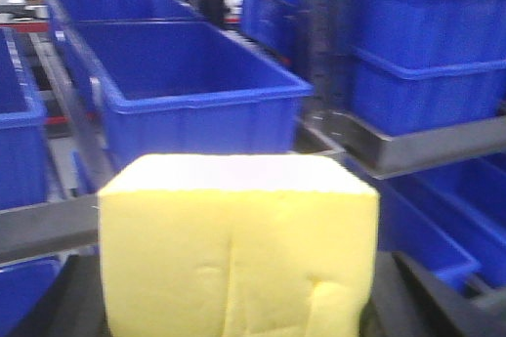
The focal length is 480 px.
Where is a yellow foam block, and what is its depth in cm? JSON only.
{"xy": [238, 258], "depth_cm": 8.6}
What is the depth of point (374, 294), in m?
0.088
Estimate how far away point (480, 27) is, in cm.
92.3
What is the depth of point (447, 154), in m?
1.103
